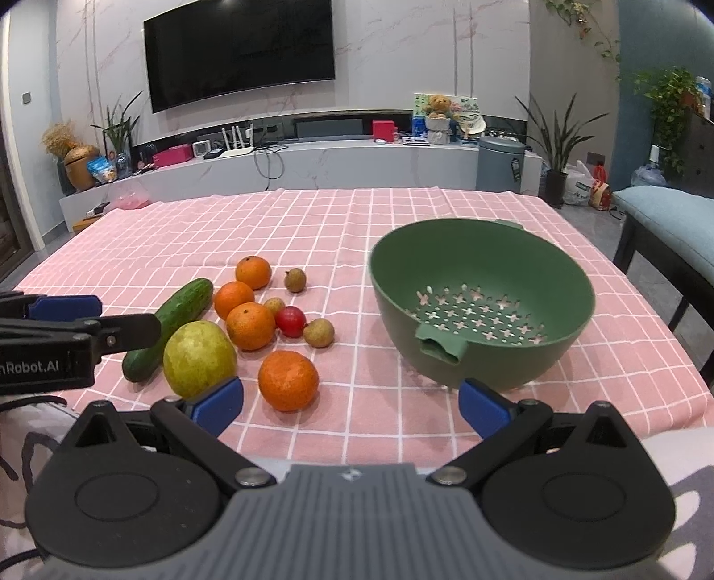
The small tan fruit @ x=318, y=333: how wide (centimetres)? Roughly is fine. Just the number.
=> 3
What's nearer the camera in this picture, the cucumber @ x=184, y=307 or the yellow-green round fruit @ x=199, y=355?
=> yellow-green round fruit
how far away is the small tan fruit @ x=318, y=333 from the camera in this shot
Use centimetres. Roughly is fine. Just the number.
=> 29
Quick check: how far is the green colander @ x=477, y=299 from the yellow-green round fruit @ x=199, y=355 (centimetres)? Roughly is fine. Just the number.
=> 28
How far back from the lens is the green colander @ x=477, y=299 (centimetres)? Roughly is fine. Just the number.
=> 34
